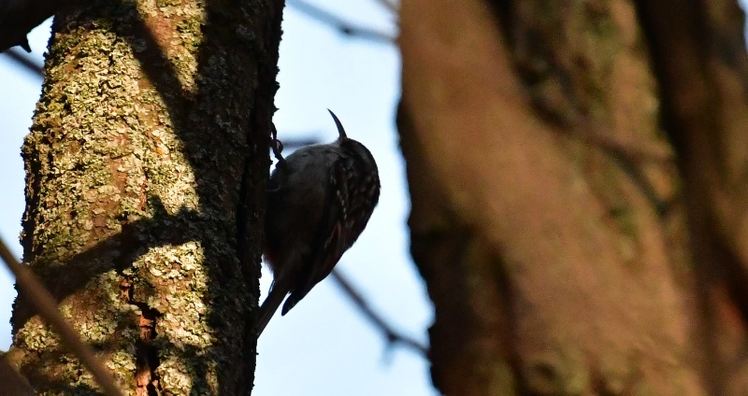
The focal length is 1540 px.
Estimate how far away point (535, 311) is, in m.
0.365
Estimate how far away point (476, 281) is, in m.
0.368
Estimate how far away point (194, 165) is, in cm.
52.6
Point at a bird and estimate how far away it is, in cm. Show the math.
Location: (315, 216)
Opposite edges: (261, 333), (349, 137)
Size in pixels = sqrt((349 - 261)^2 + (333 - 137)^2) = 215 px
Actual size: about 10.5 cm
Depth = focal length * actual size / size in pixels = 1540 * 10.5 / 215 = 75.2 cm
